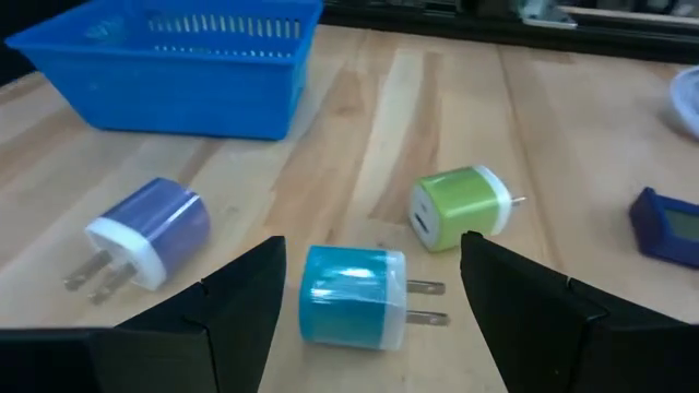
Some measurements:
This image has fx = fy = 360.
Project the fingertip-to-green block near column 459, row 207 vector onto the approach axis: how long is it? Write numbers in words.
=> Four centimetres
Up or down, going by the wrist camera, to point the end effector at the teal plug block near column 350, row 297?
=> Down
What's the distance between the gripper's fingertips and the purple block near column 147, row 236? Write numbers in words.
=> Nine centimetres
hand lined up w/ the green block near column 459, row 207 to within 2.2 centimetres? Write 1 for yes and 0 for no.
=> 0
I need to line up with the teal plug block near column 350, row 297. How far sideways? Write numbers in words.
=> Left: one centimetre
